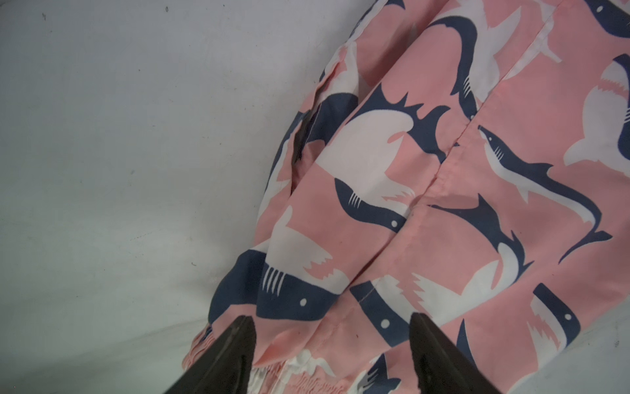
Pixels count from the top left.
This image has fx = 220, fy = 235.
Q: How far is the spot at pixel (358, 73) from where the picture was taken?
[A] 2.9 inches [B] 1.4 inches [C] 12.8 inches [D] 6.1 inches
A: [D] 6.1 inches
Q: Estimate the distance between the camera and the spot at pixel (523, 19).
[A] 6.6 inches [B] 3.9 inches
A: [A] 6.6 inches
Q: What's the camera depth reading for the spot at pixel (319, 115)?
[A] 6.1 inches [B] 24.6 inches [C] 3.0 inches [D] 12.3 inches
A: [A] 6.1 inches
Q: how far away is the spot at pixel (276, 248) from the camera in this shot
[A] 1.8 inches [B] 5.0 inches [C] 8.5 inches [D] 3.0 inches
A: [B] 5.0 inches
Q: Not the pixel distance, the real one: how far is the spot at pixel (358, 73) from the spot at pixel (276, 248)?
[A] 14.9 inches [B] 4.9 inches [C] 26.2 inches [D] 8.5 inches
A: [B] 4.9 inches
